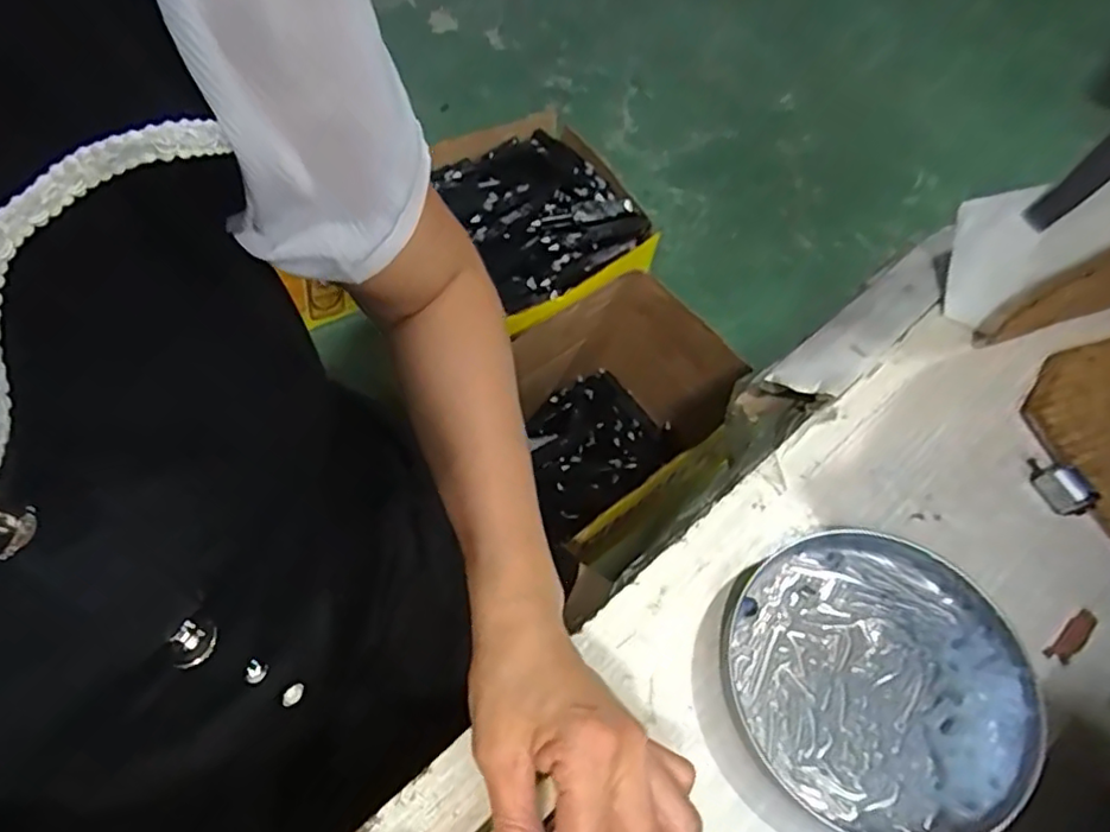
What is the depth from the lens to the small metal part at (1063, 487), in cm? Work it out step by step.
Edges: (1031, 458), (1079, 515)
Real span across the line of sight ≈ 4.1 cm
Apparent span = √((1079 - 1031)² + (515 - 458)²) = 75 px
Focal length ≈ 680 px
Depth = focal length · real span / apparent span = 680 · 4.1 / 75 = 37.2 cm
